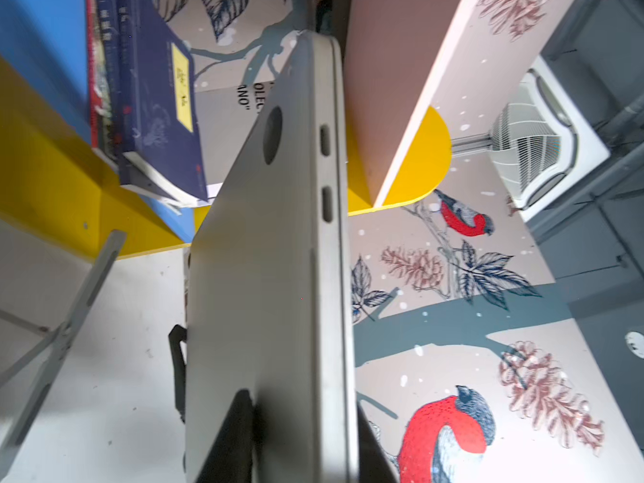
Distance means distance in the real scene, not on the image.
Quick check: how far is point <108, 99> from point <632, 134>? Approximately 2682 millimetres.
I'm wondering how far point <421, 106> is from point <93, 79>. Approximately 259 millimetres.
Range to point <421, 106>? Approximately 283 millimetres.
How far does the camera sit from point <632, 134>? Approximately 1990 millimetres.
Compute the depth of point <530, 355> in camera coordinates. Approximately 825 millimetres.
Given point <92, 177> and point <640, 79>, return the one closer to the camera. Point <92, 177>.
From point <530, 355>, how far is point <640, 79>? Approximately 1984 millimetres.
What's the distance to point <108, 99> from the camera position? Approximately 232 millimetres.
